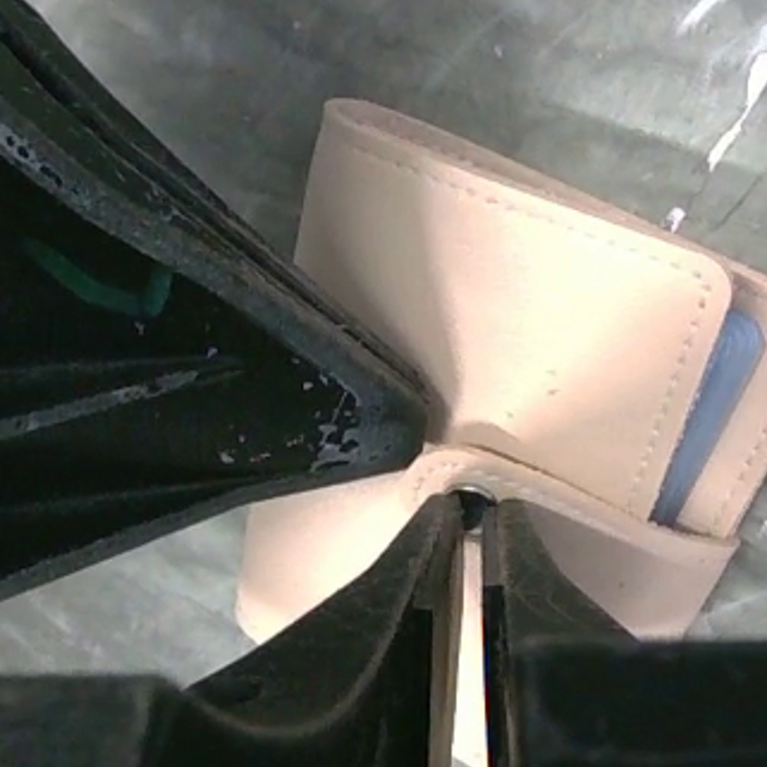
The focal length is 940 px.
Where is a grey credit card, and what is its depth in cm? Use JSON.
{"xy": [741, 345], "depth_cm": 13.8}
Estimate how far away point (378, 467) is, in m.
0.14
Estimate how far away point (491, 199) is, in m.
0.13
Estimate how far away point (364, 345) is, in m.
0.14
